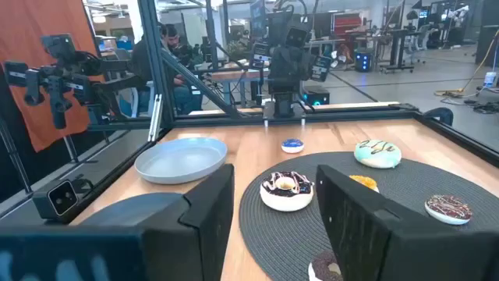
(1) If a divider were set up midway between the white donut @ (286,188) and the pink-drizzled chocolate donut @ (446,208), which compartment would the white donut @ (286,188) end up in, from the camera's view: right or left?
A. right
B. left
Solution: B. left
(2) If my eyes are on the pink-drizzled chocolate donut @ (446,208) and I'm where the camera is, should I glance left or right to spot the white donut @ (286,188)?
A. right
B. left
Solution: B. left
